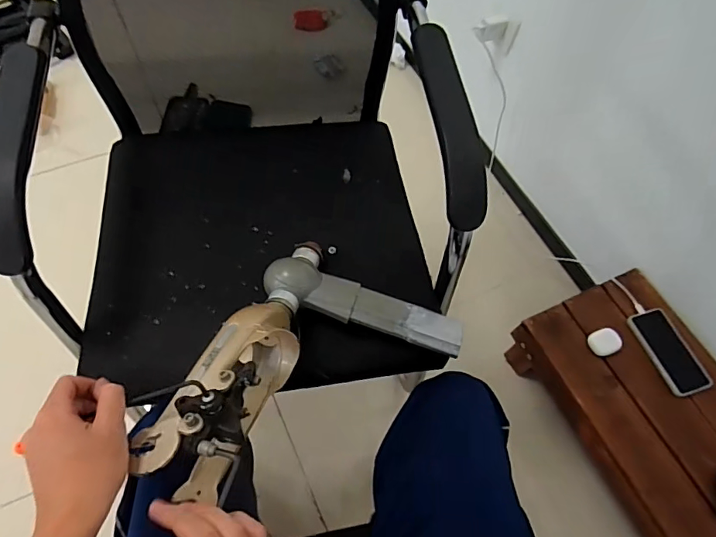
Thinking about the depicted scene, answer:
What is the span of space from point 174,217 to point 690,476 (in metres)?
0.962

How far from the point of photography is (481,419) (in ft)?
1.816

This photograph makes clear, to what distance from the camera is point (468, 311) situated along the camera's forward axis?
45.74 inches

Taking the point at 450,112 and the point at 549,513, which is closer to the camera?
the point at 450,112

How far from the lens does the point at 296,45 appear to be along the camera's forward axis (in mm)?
1547

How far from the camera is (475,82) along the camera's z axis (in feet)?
3.824

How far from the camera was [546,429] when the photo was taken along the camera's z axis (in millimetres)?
1013

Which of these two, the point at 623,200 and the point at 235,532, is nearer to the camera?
the point at 235,532

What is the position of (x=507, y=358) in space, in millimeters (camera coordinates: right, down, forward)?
(340, 207, 1105)

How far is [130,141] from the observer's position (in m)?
0.784

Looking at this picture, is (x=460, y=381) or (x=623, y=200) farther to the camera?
(x=623, y=200)

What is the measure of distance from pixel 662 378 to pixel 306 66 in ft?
4.181

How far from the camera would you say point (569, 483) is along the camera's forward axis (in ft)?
3.160

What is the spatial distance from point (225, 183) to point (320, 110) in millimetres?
780

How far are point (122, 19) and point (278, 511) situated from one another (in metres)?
1.539

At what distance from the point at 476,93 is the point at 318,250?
74.6cm

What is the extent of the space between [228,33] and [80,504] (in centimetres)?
178.4

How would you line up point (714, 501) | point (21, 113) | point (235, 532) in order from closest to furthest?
point (235, 532), point (21, 113), point (714, 501)

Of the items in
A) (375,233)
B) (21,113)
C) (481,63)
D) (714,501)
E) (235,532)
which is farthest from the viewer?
(481,63)

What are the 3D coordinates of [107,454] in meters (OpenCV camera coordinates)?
(-0.194, 0.144, 0.358)

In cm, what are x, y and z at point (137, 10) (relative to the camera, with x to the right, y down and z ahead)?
(-75.1, -87.7, 156.9)

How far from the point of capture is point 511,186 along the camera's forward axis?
128.9 centimetres

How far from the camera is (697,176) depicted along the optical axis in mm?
817
